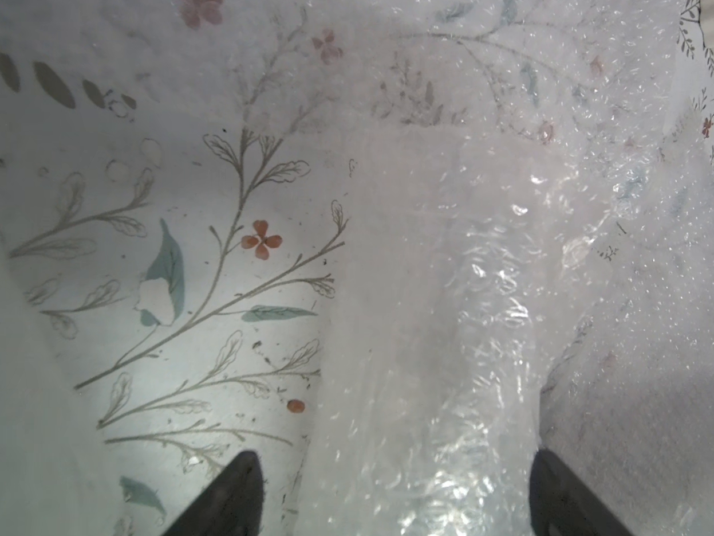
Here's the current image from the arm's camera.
the camera and point (635,145) more than 20 inches apart?
No.
Say whether point (185,101) sits closer to the lens than point (594,106) does.
Yes.
What's the z-distance of point (561,312) from the camera (inches)? A rough figure will do.
9 inches.
How far is point (594,106) to point (63,415) (inches)? A rough figure will do.
11 inches.
What depth would a depth sensor at the camera report for point (134,479) (inches)? A rough figure will do.
6 inches.
i need the depth for point (63,415)
Use inches. A rough figure will do.
5 inches.
Camera-to-point (165,298) range (inches)? A rough figure will do.
6 inches.
